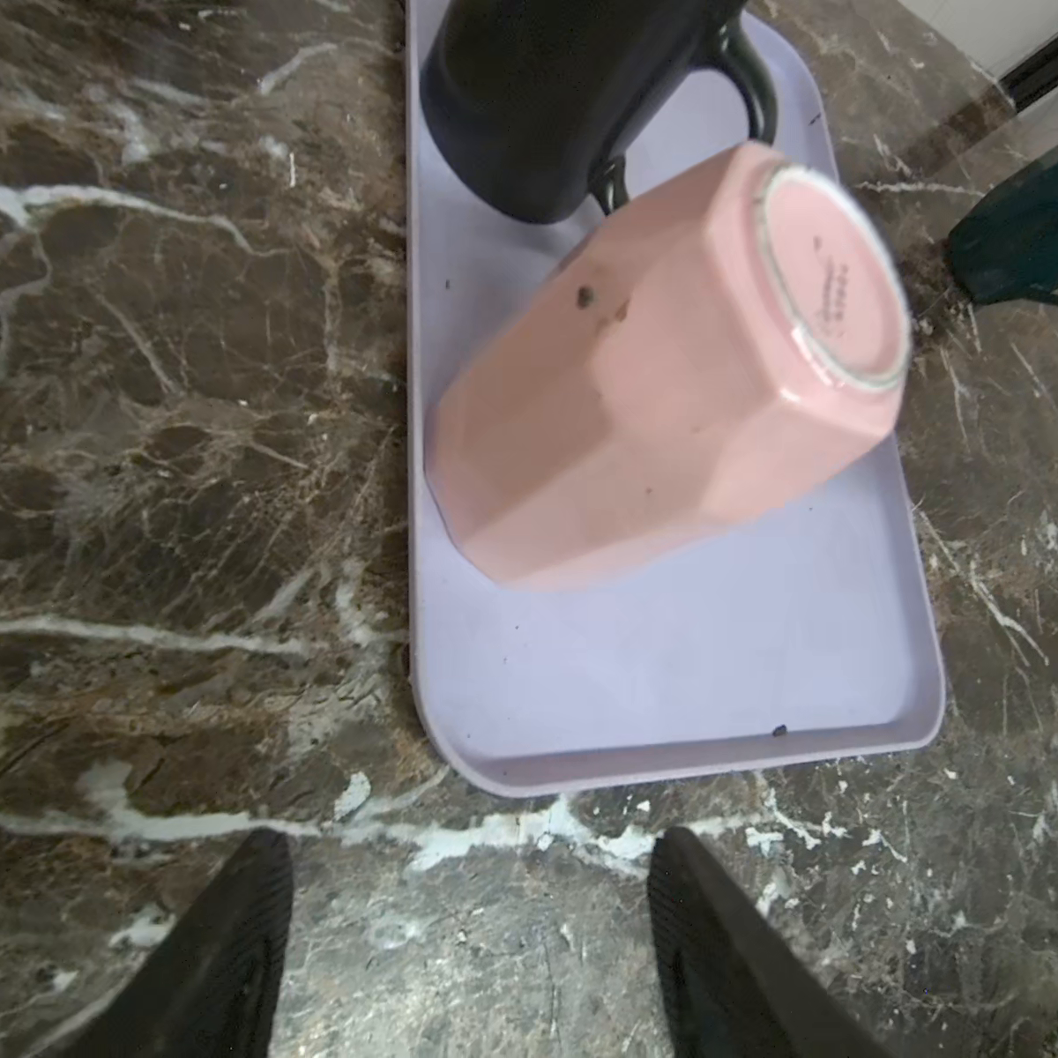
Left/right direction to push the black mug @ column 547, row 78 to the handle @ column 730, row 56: right.
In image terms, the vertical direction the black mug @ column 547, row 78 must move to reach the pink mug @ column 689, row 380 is down.
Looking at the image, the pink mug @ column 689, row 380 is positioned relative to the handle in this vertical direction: down.
